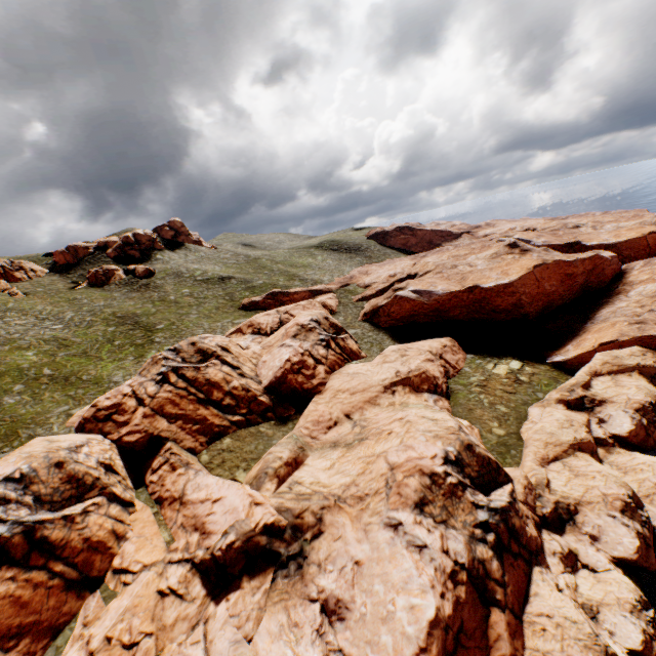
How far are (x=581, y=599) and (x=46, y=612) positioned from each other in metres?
30.1

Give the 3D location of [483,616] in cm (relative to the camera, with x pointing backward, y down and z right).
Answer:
(-1631, 1435, 772)

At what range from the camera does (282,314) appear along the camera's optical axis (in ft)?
171

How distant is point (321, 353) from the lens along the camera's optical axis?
3909cm

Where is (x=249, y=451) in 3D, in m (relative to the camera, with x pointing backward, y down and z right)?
(-29.83, 11.23, -7.13)

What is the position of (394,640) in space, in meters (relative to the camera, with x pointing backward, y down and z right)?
(-15.04, 14.31, 3.03)

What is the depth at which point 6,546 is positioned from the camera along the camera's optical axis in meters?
18.1

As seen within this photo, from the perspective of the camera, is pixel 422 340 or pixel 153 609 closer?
pixel 153 609

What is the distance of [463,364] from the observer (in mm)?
42094

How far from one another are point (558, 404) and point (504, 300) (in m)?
19.5

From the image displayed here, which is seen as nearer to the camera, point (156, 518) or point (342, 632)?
point (342, 632)

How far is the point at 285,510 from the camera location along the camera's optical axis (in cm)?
2227

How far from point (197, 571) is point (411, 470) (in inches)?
585

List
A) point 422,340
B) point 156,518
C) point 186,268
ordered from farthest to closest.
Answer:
point 186,268 → point 422,340 → point 156,518

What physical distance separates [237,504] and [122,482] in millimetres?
10207

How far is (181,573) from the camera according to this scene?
67.0 feet

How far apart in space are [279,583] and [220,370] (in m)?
20.5

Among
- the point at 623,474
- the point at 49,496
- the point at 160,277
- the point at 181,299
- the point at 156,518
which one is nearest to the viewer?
the point at 49,496

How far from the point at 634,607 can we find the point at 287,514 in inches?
788

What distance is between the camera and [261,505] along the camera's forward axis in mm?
22609

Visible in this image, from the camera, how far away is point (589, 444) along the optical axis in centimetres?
2738

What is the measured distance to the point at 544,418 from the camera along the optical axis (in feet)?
101
